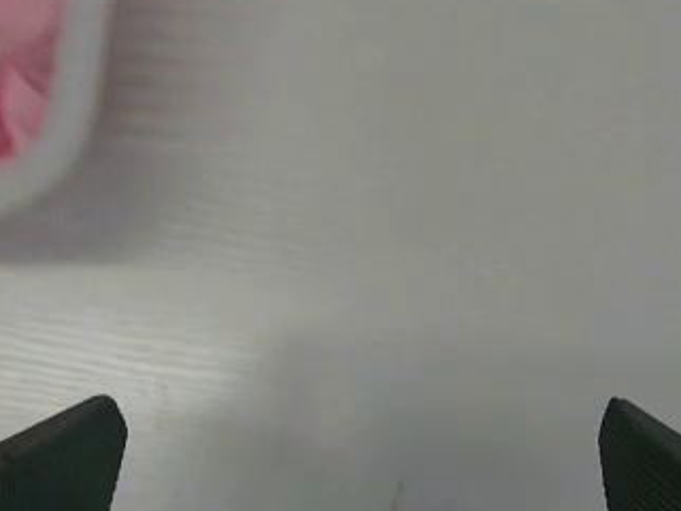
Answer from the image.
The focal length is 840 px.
[request] Guess how far point (198, 158) is from the lens. Tell me briefly.
[reply] Estimated at 36.2 centimetres.
[request] What's the camera's distance to point (433, 254)? Tell me briefly.
[reply] Its depth is about 36.6 centimetres.
[request] Who is nearer to the camera, point (505, 435) or point (637, 458)? Tell me briefly.
[reply] I'd say point (637, 458).
[request] Now find how far point (445, 435) is from point (198, 158). Tell me briefly.
[reply] Straight line: 15.8 centimetres.
[request] Judging from the image, how far is point (433, 254) from point (637, 458)? Tell me briefly.
[reply] ~24.6 centimetres
[request] If I'm looking through this camera, how far away is point (545, 64)? Tell me briefly.
[reply] 38.4 centimetres, roughly.
